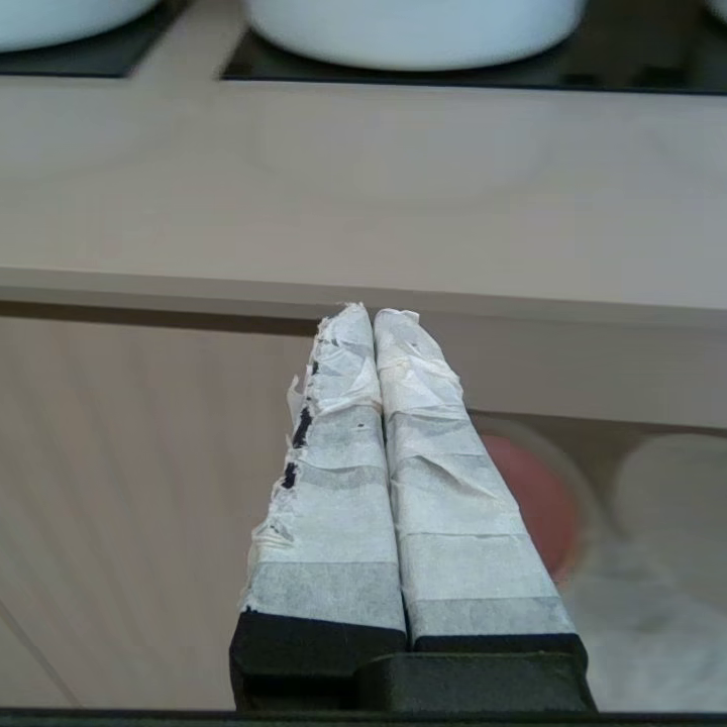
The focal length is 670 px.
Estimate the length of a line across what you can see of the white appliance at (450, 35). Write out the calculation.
Real size ≈ 27.9 cm
Edge pixels: (261, 35), (568, 35)
Size in pixels = 568 − 261 = 307 px
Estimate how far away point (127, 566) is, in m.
0.617
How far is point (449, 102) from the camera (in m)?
0.534
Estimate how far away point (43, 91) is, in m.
0.562
